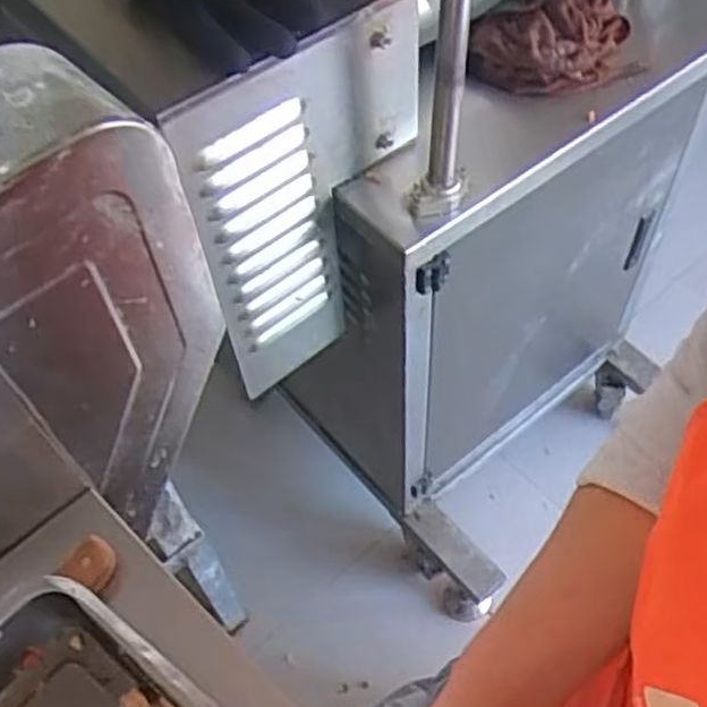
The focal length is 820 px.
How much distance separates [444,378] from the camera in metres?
1.080

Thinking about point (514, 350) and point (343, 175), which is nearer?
point (343, 175)

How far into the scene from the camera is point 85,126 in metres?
0.459

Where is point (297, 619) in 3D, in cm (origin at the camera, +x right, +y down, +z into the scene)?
(-9.7, 46.3, 141.1)

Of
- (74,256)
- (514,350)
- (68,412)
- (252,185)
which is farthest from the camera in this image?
(514,350)

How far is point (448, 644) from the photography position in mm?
1412

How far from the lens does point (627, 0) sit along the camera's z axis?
0.944 meters

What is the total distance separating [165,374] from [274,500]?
821 millimetres

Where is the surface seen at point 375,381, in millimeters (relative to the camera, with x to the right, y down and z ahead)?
(30, 38, 1095)

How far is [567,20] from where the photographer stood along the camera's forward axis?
85.1 centimetres

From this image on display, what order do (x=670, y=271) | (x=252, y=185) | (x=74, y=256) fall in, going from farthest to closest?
(x=670, y=271), (x=252, y=185), (x=74, y=256)

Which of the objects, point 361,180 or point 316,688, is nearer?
point 361,180

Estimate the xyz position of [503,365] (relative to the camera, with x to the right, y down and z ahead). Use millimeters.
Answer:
(217, 17, 1167)

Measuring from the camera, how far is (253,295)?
2.677 feet

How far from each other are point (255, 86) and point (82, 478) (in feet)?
1.074

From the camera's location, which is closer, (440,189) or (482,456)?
(440,189)

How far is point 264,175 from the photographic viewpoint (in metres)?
0.720

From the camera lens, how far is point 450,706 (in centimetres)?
39.5

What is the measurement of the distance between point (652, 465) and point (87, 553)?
40.7 centimetres

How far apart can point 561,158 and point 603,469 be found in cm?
50.6

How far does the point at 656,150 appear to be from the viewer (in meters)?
1.003

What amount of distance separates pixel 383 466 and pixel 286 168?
650mm

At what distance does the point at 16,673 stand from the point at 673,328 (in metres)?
1.523
